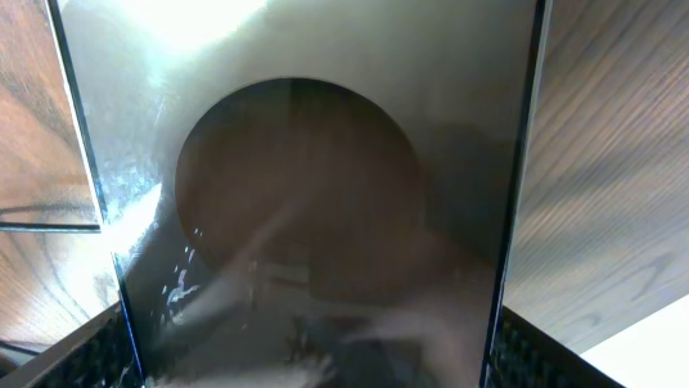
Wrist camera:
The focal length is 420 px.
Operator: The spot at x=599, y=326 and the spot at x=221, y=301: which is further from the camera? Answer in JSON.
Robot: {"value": "spot at x=599, y=326"}
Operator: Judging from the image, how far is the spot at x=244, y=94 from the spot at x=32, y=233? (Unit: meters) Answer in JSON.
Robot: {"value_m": 0.244}
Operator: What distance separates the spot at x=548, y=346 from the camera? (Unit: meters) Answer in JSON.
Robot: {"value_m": 0.074}
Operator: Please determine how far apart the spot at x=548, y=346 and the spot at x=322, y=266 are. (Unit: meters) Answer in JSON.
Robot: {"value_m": 0.042}
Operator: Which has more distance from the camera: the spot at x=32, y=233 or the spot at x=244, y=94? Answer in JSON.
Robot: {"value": "spot at x=32, y=233"}
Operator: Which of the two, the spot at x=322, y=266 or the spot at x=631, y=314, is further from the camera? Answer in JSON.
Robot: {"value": "spot at x=631, y=314"}
